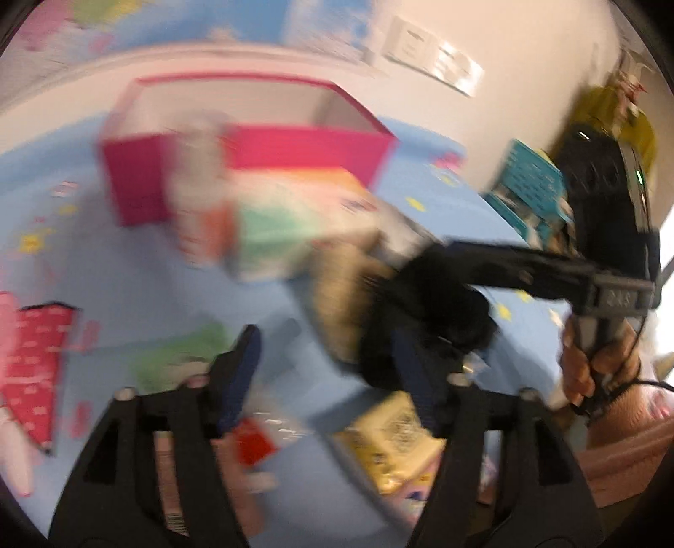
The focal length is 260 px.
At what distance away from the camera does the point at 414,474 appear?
0.109 m

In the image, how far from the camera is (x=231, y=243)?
190 mm

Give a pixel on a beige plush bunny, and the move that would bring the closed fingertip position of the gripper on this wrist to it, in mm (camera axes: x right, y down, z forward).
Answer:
(337,295), offset (7, -15, 39)

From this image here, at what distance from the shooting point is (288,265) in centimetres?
19.5

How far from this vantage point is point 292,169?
8.63 inches

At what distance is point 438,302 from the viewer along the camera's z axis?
13.2cm

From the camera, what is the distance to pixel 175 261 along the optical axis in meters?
0.188

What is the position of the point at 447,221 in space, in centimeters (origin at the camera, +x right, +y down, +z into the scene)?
(17.7, -6.5, 34.6)

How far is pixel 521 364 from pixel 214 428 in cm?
29.8

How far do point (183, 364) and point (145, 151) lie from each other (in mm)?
156

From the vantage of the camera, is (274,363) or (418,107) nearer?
(274,363)

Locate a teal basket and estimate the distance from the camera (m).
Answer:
[531, 184], 0.606 m

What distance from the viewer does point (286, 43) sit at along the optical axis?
0.888 feet

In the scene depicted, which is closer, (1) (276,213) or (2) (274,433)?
(2) (274,433)

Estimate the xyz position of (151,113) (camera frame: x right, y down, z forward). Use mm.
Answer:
(-233, -202, 241)

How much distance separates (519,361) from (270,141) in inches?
13.09

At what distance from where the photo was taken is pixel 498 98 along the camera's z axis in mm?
459

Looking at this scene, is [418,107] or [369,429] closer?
[369,429]

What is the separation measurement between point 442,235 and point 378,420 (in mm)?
259
